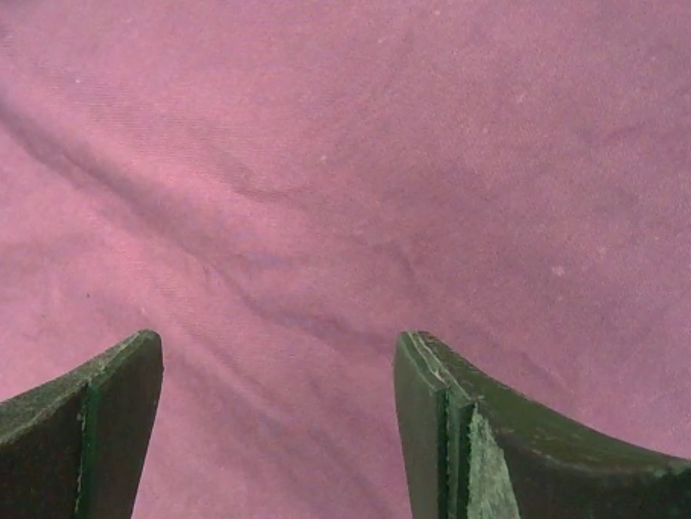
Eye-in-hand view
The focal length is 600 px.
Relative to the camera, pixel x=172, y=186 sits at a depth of 9.8 inches.
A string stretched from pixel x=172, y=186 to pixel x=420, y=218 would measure 4.1 inches.
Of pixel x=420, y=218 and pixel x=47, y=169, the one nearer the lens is pixel x=420, y=218.
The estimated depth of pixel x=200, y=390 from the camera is 9.9 inches.
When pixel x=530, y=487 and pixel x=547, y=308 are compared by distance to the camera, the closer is pixel x=530, y=487.
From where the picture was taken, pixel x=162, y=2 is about 9.9 inches away.
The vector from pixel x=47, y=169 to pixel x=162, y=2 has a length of 3.6 inches.
